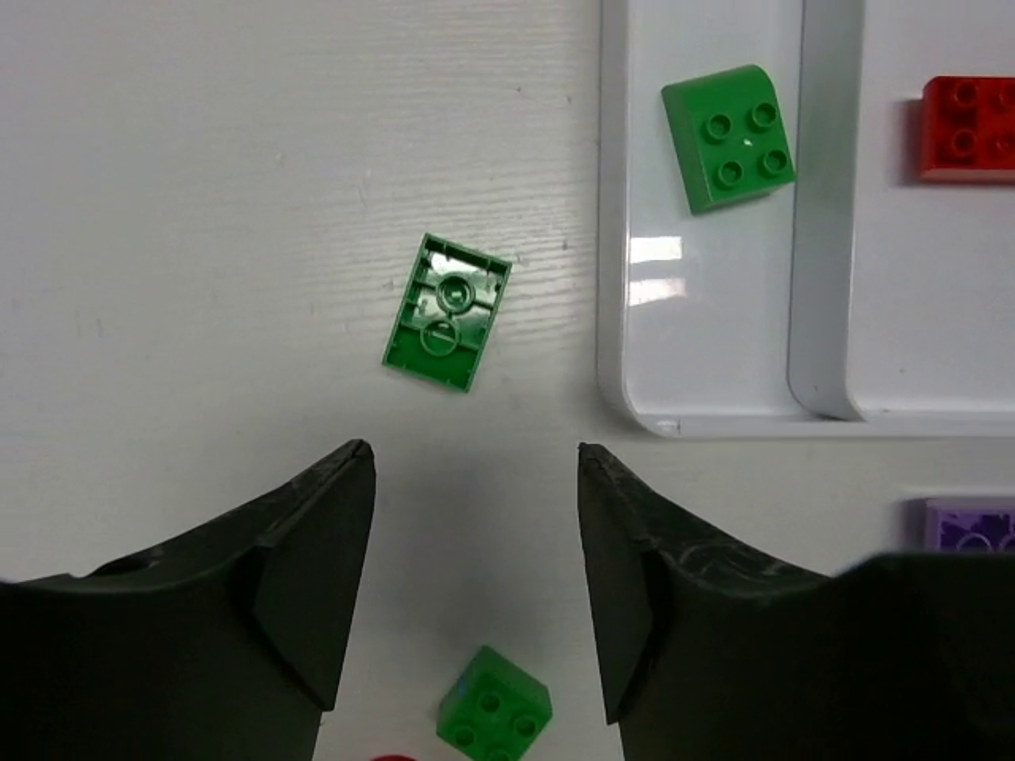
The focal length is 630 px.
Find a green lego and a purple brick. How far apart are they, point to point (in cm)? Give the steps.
Green lego: at (723, 114), depth: about 20.9 cm
Purple brick: at (977, 523), depth: about 22.5 cm
Difference in the image plane: about 17.3 cm
Depth difference = 22.5 - 20.9 = 1.6 cm
Total distance = sqrt(difference in the image plane^2 + depth difference^2) = sqrt(17.3^2 + 1.6^2) = 17.4 cm
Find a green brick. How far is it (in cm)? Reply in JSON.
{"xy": [498, 709], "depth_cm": 22.6}
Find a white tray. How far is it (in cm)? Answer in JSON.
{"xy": [692, 360], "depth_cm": 23.6}
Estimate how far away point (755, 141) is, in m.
0.213
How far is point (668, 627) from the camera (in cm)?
6.9
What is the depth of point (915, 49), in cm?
22.9
